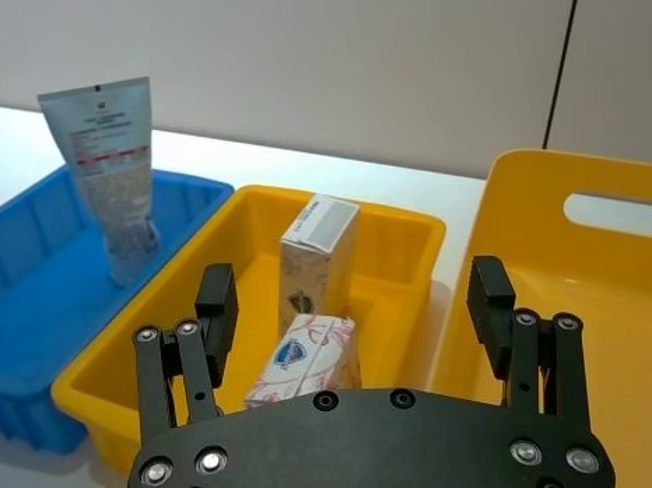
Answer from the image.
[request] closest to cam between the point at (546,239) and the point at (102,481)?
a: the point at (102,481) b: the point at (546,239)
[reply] a
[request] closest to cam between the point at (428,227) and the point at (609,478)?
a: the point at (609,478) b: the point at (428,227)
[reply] a
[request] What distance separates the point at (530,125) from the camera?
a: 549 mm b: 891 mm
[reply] a
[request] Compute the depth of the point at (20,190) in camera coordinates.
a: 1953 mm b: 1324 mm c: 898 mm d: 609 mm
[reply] d
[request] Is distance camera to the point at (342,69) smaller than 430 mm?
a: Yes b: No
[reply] b
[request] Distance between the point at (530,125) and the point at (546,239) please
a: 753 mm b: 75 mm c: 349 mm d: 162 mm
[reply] d
